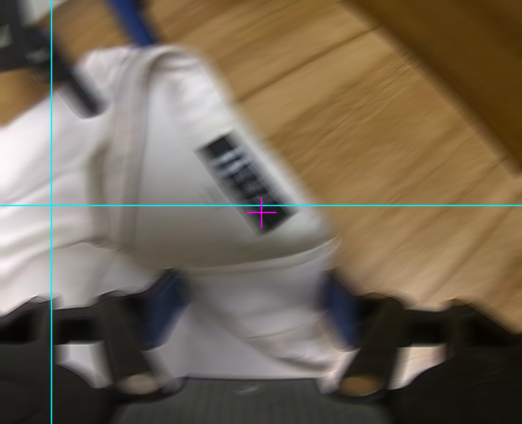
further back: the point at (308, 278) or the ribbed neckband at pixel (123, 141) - the ribbed neckband at pixel (123, 141)
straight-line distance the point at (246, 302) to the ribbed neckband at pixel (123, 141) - 0.113 m
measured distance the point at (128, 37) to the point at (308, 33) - 0.122 m
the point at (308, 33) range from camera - 0.214 m
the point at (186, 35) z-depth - 0.219 m
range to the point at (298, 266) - 0.140 m
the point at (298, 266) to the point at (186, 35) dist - 0.169 m
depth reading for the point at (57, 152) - 0.198 m
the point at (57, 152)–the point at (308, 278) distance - 0.164 m
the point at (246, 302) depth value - 0.145 m
